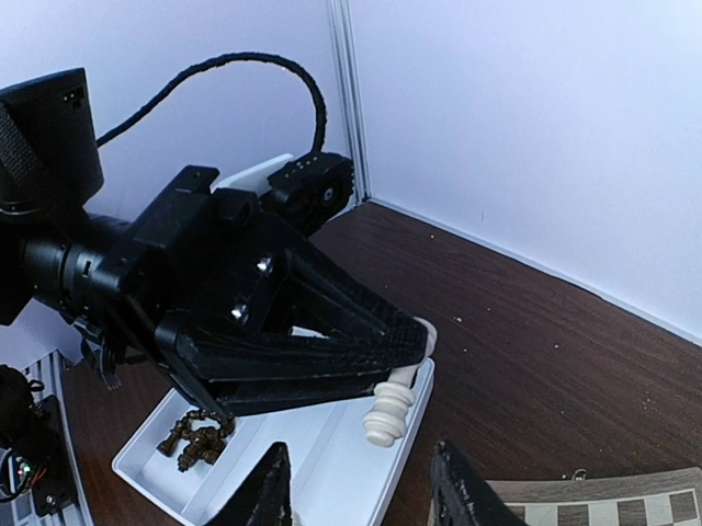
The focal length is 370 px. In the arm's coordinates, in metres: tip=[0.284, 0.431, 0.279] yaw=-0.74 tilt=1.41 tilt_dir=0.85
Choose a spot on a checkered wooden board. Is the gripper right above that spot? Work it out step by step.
Checkered wooden board: at (593, 503)
Going straight down, the gripper lands: below the picture
Offset right in the picture ≈ 0.181 m
Offset up in the picture ≈ 0.034 m
Picture right, in the arm's axes = (cos(yaw), sin(yaw)) = (cos(-0.74), sin(-0.74)) = (0.738, -0.674)
Picture up, in the arm's axes = (-sin(yaw), cos(yaw)) = (0.674, 0.738)
Move = offset right · picture right + offset up · picture up = 0.181 · (0.738, -0.674) + 0.034 · (0.674, 0.738) = (0.156, -0.097) m
Goal = tip + move = (0.284, 0.431) + (0.156, -0.097) = (0.440, 0.334) m
Distance to move = √(0.156² + (-0.097)²) = 0.184 m
Lined up (within 0.02 m)? 0.184 ≥ 0.02, so no
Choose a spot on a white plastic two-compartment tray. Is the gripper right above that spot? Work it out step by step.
White plastic two-compartment tray: at (344, 476)
Going straight down, the gripper lands: below the picture
Offset right in the picture ≈ -0.047 m
Offset up in the picture ≈ 0.110 m
Picture right, in the arm's axes = (cos(yaw), sin(yaw)) = (cos(-0.74), sin(-0.74)) = (0.738, -0.674)
Picture up, in the arm's axes = (-sin(yaw), cos(yaw)) = (0.674, 0.738)
Move = offset right · picture right + offset up · picture up = -0.047 · (0.738, -0.674) + 0.110 · (0.674, 0.738) = (0.039, 0.113) m
Goal = tip + move = (0.284, 0.431) + (0.039, 0.113) = (0.323, 0.544) m
Distance to move = √(0.039² + 0.113²) = 0.120 m
Lined up (within 0.02 m)? 0.120 ≥ 0.02, so no
